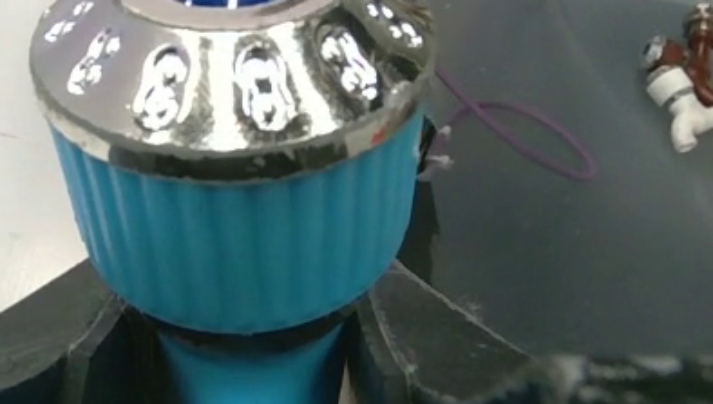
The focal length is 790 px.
Q: Who is nearer to the camera, the spot at (x=66, y=66) or the spot at (x=561, y=49)?
A: spot at (x=66, y=66)
Q: Tell me how far into the scene the spot at (x=712, y=64) sits, measured from the camera. In cm, please. Leave out the unit.
A: 86.1
Q: What is the depth value of the spot at (x=131, y=95) (cm)? Leave out the unit.
A: 7.4
Q: How far off is the spot at (x=406, y=247) from whoever took this picture (cm)? Leave out the unit.
A: 62.8
Q: If I'm looking through this camera, how far away is the spot at (x=151, y=144) (cm)? Leave out the unit.
A: 7.2
Q: Could you work out the distance between the spot at (x=66, y=66) and the spot at (x=561, y=49) (cm)? Leave out the unit.
A: 79.8
